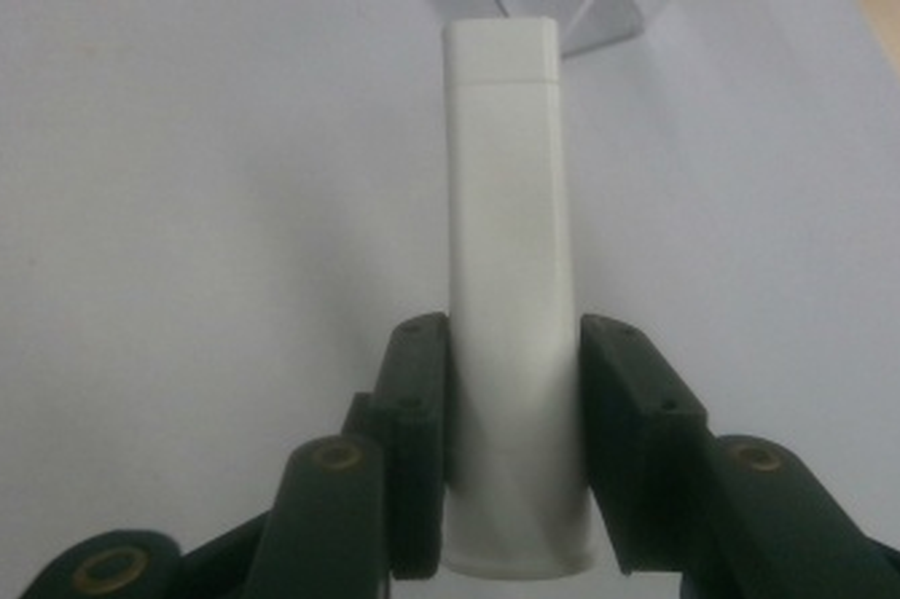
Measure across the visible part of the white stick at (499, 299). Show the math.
True size ≈ 1.9 cm
Endpoints: (450, 299), (573, 299)
Size in pixels = 573 - 450 = 123 px
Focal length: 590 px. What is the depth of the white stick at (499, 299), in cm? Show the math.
Depth = focal length * true size / size in pixels = 590 * 1.9 / 123 = 9.1 cm
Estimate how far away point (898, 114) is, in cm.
26.7
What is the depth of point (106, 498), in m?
0.132
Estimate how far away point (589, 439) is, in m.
0.089
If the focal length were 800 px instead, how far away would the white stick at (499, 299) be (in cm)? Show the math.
Depth = focal length * true size / size in pixels = 800 * 1.9 / 123 = 12.4 cm
